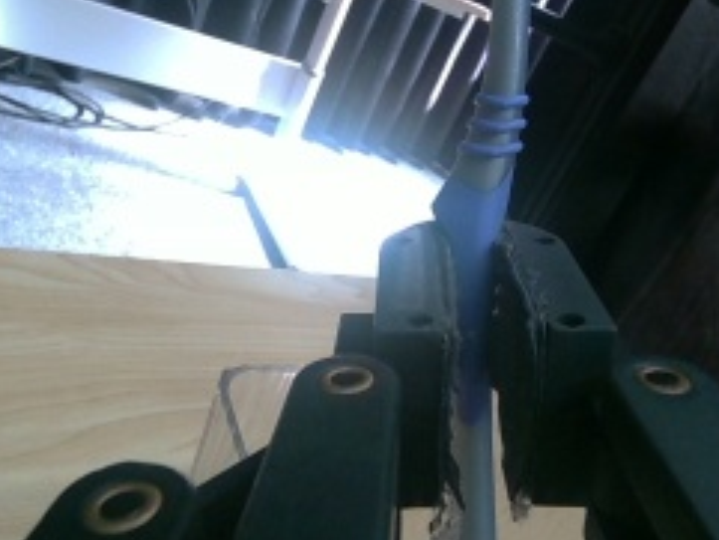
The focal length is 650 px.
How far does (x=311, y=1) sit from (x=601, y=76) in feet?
3.334

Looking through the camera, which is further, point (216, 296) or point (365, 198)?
point (365, 198)

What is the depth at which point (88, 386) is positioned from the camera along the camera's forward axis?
1.000 ft

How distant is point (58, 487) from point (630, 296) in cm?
138.9

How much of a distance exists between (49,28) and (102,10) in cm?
11.7

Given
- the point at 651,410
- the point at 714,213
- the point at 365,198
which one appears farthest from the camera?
the point at 365,198

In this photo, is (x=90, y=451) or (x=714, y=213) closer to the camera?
(x=90, y=451)

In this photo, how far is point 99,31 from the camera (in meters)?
1.458

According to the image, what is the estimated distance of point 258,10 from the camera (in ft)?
6.427

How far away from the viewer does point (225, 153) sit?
6.778ft

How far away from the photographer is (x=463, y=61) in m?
2.476

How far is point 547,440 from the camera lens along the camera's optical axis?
7.9 cm

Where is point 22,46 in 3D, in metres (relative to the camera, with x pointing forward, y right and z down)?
(1.433, -0.721, -0.482)

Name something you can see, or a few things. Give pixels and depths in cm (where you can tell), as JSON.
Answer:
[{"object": "clear box", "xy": [249, 401]}, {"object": "rod", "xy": [499, 111], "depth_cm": 9.4}]

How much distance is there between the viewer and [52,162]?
5.284 ft

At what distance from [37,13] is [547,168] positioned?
1145 millimetres

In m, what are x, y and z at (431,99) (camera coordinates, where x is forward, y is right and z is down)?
(2.538, 0.287, -0.672)

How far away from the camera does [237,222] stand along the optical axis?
1.739 metres
